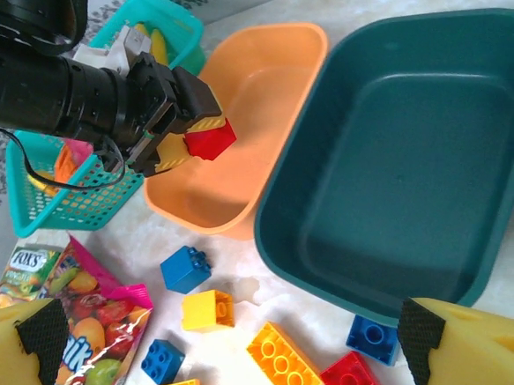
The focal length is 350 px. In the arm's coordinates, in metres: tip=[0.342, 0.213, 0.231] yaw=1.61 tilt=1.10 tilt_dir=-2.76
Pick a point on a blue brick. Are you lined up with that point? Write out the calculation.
Blue brick: pixel (186, 268)
Spot straight below the gripper: (393, 362)
Offset right in the image ≈ -0.177 m
Offset up in the image ≈ 0.095 m
Image right, in the arm's axes = (cos(yaw), sin(yaw)) = (cos(1.61), sin(1.61)) = (-0.039, 0.999)
Image up, in the arm's axes = (-sin(yaw), cos(yaw)) = (-0.999, -0.039)
Move = offset right * image right + offset up * image up = -0.177 * (-0.039, 0.999) + 0.095 * (-0.999, -0.039) = (-0.088, -0.181) m
New position = tip + move = (0.342, 0.213) + (-0.088, -0.181) = (0.254, 0.032) m
Length of the move = sqrt((-0.088)^2 + (-0.181)^2) = 0.201 m
Lined up (within 0.02 m)? 0.201 >= 0.02, so no
